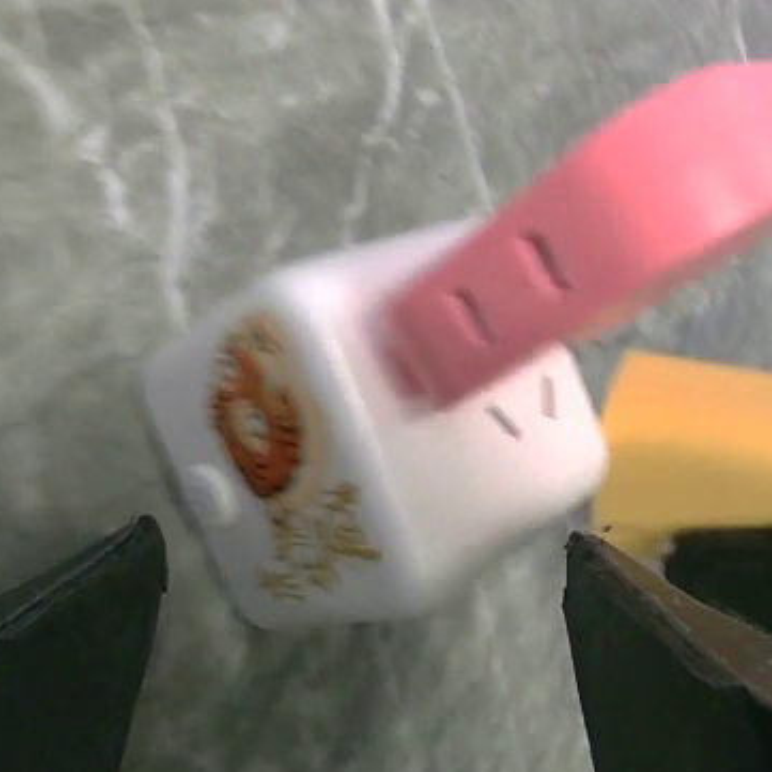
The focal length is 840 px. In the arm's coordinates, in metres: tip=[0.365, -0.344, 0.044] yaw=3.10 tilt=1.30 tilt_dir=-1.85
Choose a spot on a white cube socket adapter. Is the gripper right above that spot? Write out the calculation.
White cube socket adapter: pixel (345, 501)
Going straight down, the gripper lands at: (359, 547)
Gap right in the picture ≈ -0.016 m
Gap up in the picture ≈ 0.002 m
Picture right, in the arm's axes = (cos(yaw), sin(yaw)) = (cos(3.10), sin(3.10)) = (-0.999, 0.042)
Picture up, in the arm's axes = (-sin(yaw), cos(yaw)) = (-0.042, -0.999)
Move = gap right × picture right + gap up × picture up = -0.016 × (-0.999, 0.042) + 0.002 × (-0.042, -0.999) = (0.016, -0.003) m
Target = tip + move = (0.365, -0.344) + (0.016, -0.003) = (0.381, -0.347) m
Length of the move = √(0.016² + (-0.003)²) = 0.016 m
Lined up (within 0.02 m)? 0.016 < 0.02, so yes
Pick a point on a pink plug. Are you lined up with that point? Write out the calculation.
Pink plug: pixel (726, 152)
Going straight down, the gripper lands at: (359, 547)
Gap right in the picture ≈ -0.018 m (as if seen from straight overhead; perspective puts the point's pixel right of the landing spot)
Gap up in the picture ≈ 0.025 m
Picture right, in the arm's axes = (cos(yaw), sin(yaw)) = (cos(3.10), sin(3.10)) = (-0.999, 0.042)
Picture up, in the arm's axes = (-sin(yaw), cos(yaw)) = (-0.042, -0.999)
Move = gap right × picture right + gap up × picture up = -0.018 × (-0.999, 0.042) + 0.025 × (-0.042, -0.999) = (0.017, -0.026) m
Target = tip + move = (0.365, -0.344) + (0.017, -0.026) = (0.382, -0.370) m
Length of the move = √(0.017² + (-0.026)²) = 0.031 m
Lined up (within 0.02 m)? 0.031 ≥ 0.02, so no
